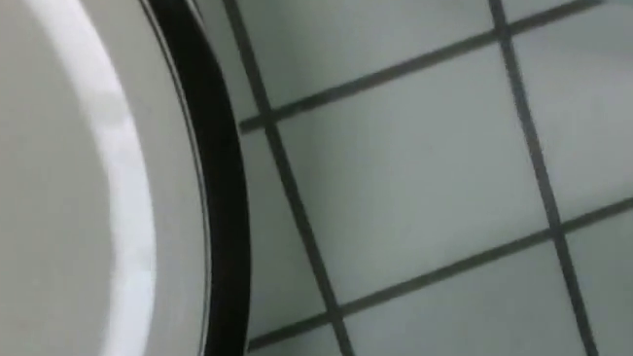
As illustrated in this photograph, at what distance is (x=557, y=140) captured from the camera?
17.3 centimetres

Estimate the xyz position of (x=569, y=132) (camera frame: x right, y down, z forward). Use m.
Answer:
(0.049, -0.009, 0.173)

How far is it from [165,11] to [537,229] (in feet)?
0.277

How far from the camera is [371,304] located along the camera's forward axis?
170 millimetres

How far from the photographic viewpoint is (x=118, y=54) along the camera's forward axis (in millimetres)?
144

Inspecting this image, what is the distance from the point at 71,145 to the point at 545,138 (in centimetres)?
8.9

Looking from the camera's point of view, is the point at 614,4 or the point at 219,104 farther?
the point at 614,4

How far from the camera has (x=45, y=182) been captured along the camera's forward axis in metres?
0.151

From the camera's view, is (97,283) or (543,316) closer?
(97,283)

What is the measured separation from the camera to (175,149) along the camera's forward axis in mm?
143

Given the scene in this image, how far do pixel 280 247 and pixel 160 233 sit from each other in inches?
1.04

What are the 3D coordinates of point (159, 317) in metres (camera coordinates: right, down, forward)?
(-0.027, 0.024, 0.152)

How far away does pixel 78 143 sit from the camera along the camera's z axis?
15.0 centimetres

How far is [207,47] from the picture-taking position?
0.453ft

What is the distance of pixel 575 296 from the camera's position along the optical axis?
0.176 metres

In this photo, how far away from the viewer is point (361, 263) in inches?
6.65

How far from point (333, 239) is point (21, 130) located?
60mm

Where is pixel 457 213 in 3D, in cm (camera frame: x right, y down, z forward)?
(2.7, 0.7, 17.1)

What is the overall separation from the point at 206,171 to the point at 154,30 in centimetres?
2.3

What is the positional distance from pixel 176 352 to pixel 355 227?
0.138 feet
